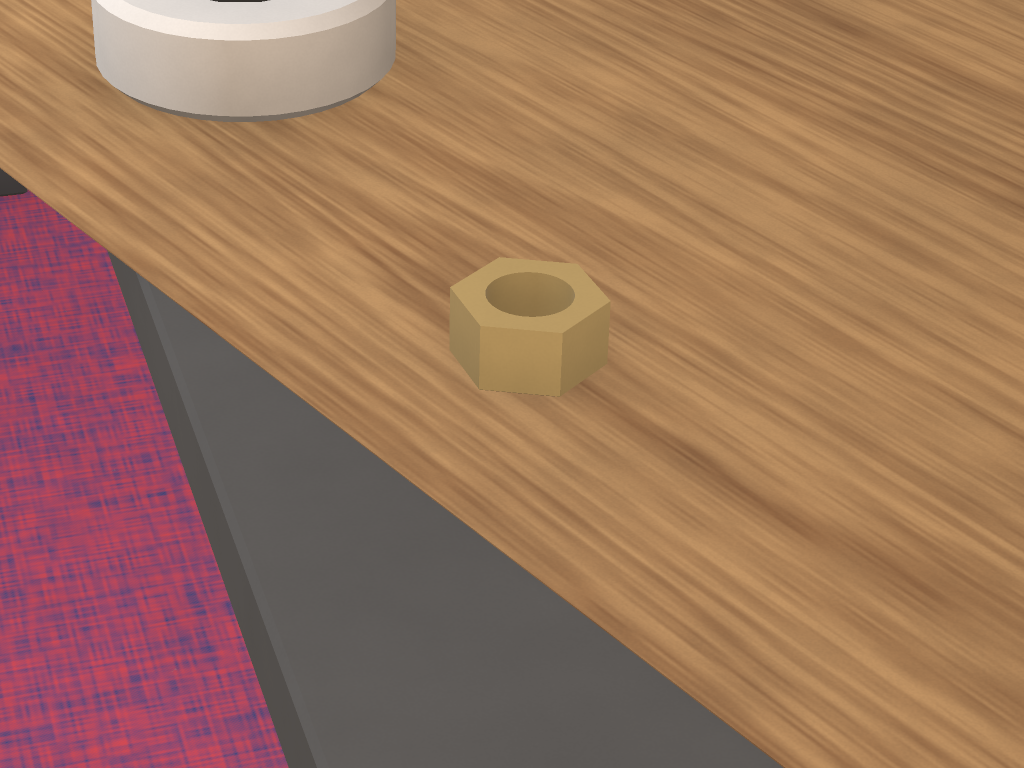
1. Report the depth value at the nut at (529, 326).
The distance between the camera and the nut at (529, 326) comes out to 62.7 cm.
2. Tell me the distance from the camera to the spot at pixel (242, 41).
Measured from the camera, the spot at pixel (242, 41) is 75.5 cm away.
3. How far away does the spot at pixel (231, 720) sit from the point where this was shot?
Along the camera's viewing axis, the spot at pixel (231, 720) is 160.2 cm out.
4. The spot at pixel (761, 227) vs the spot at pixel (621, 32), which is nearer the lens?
In the comparison between the spot at pixel (761, 227) and the spot at pixel (621, 32), the closer to the camera is the spot at pixel (761, 227).
